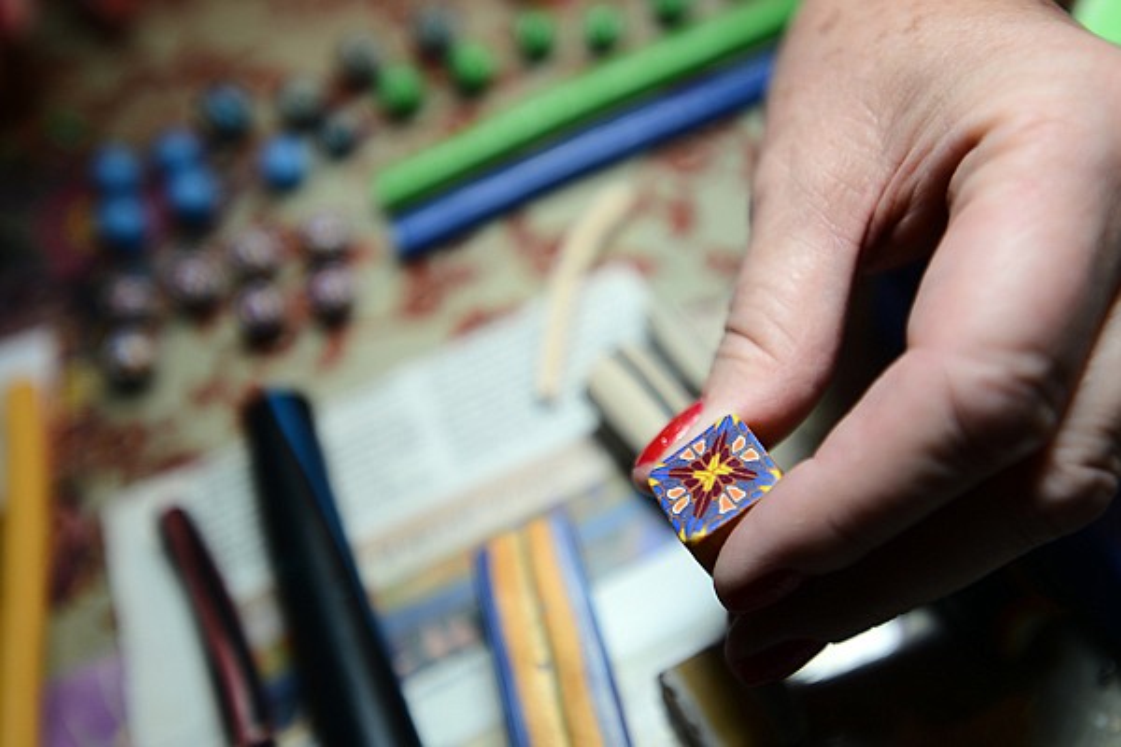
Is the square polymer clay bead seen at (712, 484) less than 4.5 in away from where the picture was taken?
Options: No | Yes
No
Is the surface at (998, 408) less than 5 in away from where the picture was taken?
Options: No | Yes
No
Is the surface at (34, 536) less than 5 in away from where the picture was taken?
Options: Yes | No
No
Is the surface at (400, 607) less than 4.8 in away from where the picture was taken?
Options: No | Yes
No
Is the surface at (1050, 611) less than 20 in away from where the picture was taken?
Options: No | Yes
Yes
